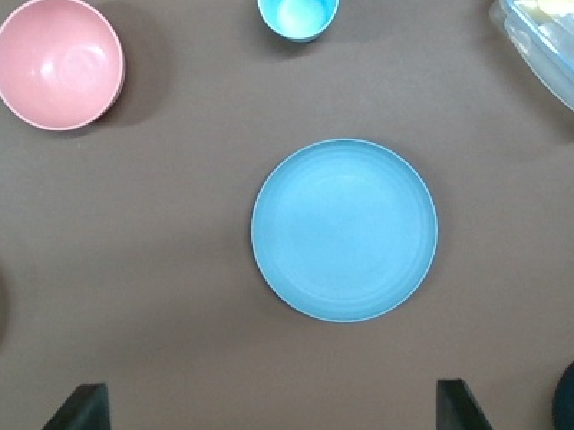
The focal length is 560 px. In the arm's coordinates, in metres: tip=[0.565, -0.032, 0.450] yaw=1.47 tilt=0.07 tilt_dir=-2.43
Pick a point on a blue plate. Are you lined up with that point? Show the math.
Blue plate: at (345, 212)
Spot straight below the gripper: (318, 212)
Gap right in the image ≈ 0.029 m
Gap up in the image ≈ 0.000 m
Image right, in the arm's axes = (cos(yaw), sin(yaw)) = (cos(1.47), sin(1.47)) = (0.101, 0.995)
Image up, in the arm's axes = (-sin(yaw), cos(yaw)) = (-0.995, 0.101)
Move = gap right × image right + gap up × image up = 0.029 × (0.101, 0.995) + 0.000 × (-0.995, 0.101) = (0.003, 0.029) m
New position = tip + move = (0.565, -0.032) + (0.003, 0.029) = (0.568, -0.003) m
Distance to move = √(0.003² + 0.029²) = 0.029 m
Lined up (within 0.02 m)? 0.029 ≥ 0.02, so no
